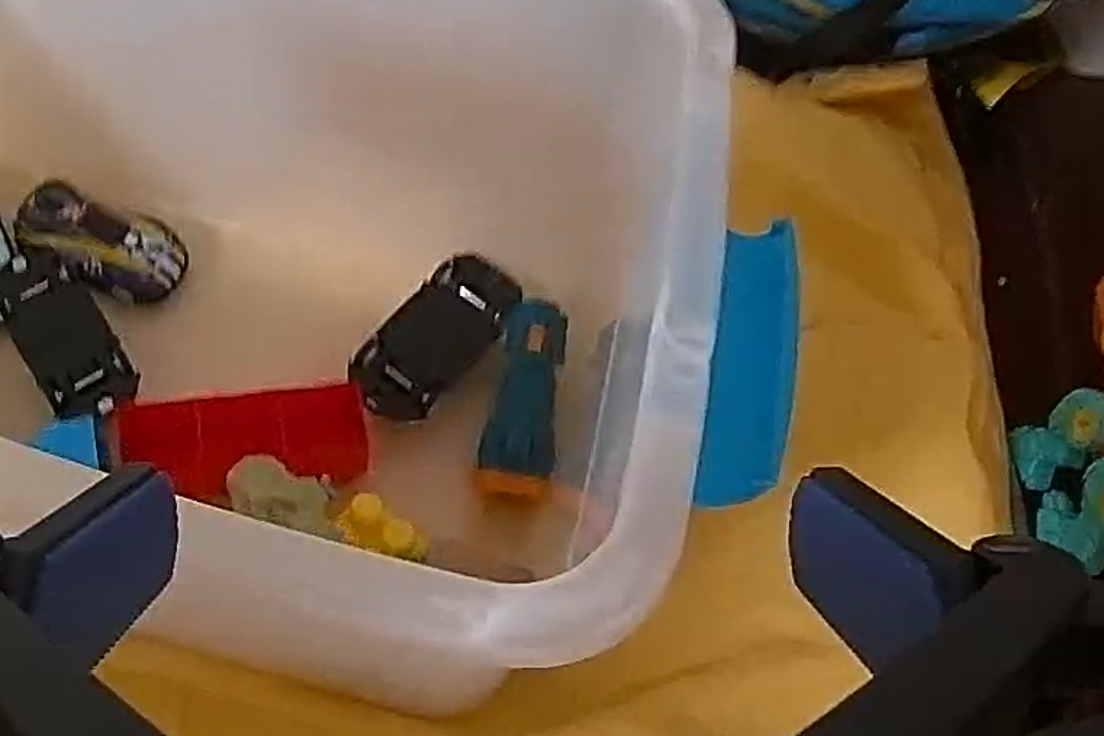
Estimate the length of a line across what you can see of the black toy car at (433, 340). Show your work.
Real size ≈ 5.4 cm
Edge pixels: (366, 407), (502, 272)
Size in the image = √((502 − 366)² + (407 − 272)²) = 192 px
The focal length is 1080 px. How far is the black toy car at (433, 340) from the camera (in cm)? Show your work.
Depth = focal length × real size / size in the image = 1080 × 5.4 / 192 = 30.4 cm
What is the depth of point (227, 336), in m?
0.314
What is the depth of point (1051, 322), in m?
0.375
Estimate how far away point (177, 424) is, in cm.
28.6
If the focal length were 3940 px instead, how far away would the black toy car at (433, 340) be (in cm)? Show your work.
Depth = focal length × real size / size in the image = 3940 × 5.4 / 192 = 110.8 cm
